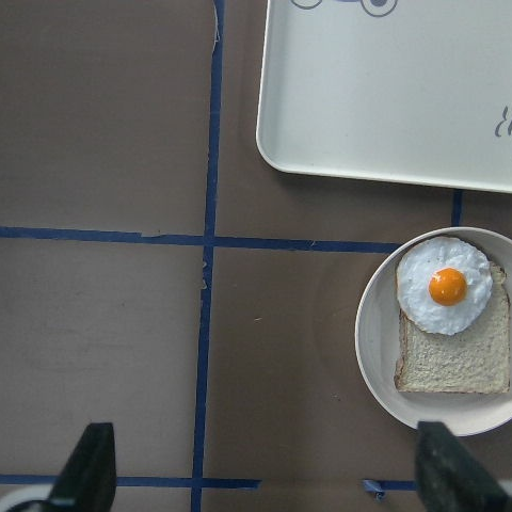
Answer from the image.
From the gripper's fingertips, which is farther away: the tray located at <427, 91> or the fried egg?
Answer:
the tray
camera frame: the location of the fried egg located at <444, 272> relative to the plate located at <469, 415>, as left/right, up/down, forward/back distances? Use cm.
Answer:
3.7 centimetres left, then 14.0 centimetres up, then 2.7 centimetres back
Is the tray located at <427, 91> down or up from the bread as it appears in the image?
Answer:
up
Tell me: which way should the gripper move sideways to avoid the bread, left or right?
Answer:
left
